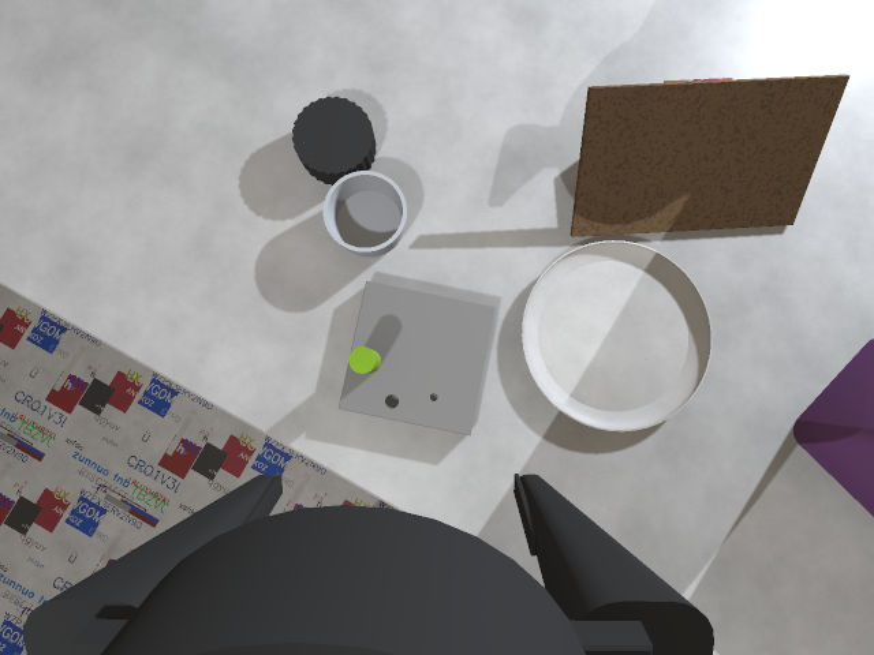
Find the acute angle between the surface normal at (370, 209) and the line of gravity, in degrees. Roughly 0°.
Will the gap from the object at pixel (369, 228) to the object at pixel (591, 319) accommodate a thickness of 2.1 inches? Yes.
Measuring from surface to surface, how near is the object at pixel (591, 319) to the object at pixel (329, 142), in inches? Roughly 5.9 inches.
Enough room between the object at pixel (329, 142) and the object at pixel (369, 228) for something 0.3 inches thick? No.
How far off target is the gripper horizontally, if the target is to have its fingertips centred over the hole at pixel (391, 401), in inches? Roughly 0.8 inches.
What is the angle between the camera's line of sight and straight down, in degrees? Roughly 6°.
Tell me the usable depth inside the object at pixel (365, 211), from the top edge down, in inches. Roughly 0.9 inches.
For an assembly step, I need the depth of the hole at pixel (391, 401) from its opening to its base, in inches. Roughly 0.4 inches.
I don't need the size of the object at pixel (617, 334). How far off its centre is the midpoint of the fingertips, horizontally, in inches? Roughly 6.1 inches.
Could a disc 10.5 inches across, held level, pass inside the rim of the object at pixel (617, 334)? No.
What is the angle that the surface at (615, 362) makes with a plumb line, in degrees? Roughly 90°.
